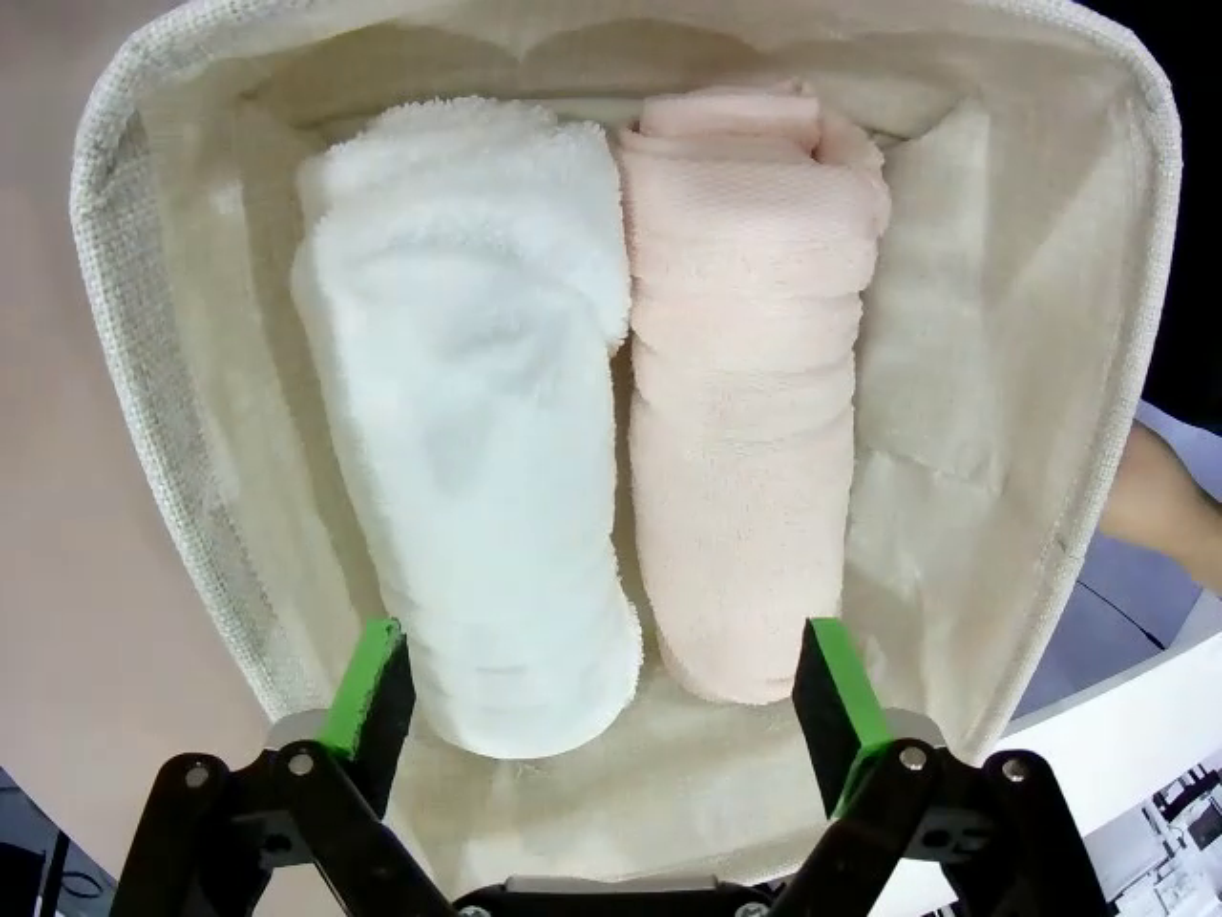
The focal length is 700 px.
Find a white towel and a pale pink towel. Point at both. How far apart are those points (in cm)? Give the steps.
White towel: at (461, 272), depth ~ 13.6 cm
Pale pink towel: at (757, 205), depth ~ 15.0 cm
Gap across the image ~ 6.7 cm
Depth gap = 15.0 - 13.6 = 1.4 cm
Total distance = sqrt(gap across the image**2 + depth gap**2) = sqrt(6.7**2 + 1.4**2) = 6.8 cm
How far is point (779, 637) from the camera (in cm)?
22.9
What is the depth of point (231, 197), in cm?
13.0
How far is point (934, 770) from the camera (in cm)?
9.0
